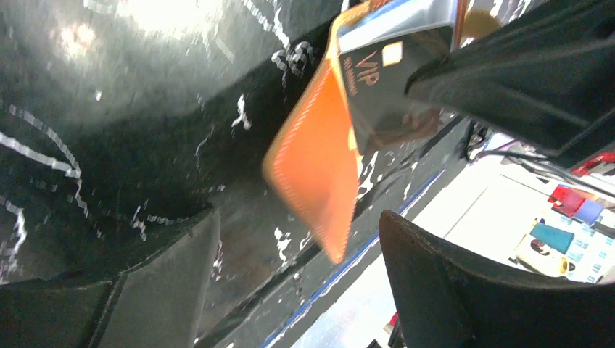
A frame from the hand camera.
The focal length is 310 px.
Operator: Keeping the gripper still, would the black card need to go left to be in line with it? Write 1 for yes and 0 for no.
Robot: 1
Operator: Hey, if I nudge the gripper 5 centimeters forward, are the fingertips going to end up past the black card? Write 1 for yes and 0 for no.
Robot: 0
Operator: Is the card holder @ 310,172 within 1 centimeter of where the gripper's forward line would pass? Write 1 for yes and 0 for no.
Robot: 0
